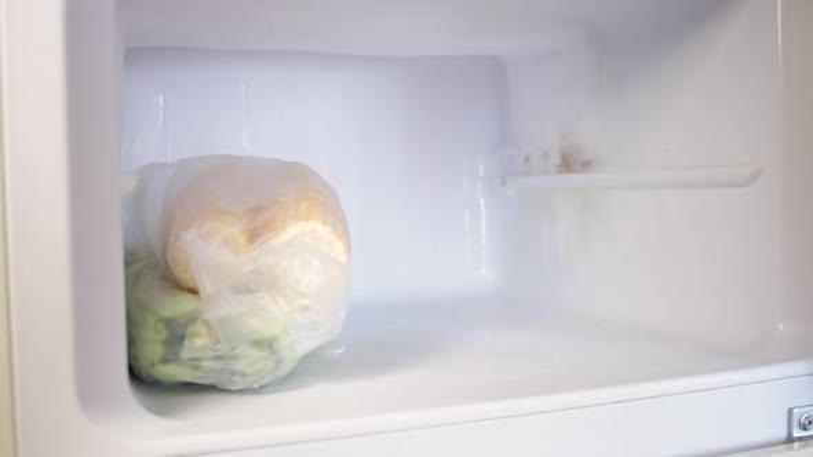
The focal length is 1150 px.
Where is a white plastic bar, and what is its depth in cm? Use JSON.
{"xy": [642, 179], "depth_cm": 106.4}
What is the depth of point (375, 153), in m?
1.281
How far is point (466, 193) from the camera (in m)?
1.330
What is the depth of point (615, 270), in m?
1.147
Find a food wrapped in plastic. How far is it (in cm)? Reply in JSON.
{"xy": [233, 269], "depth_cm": 86.2}
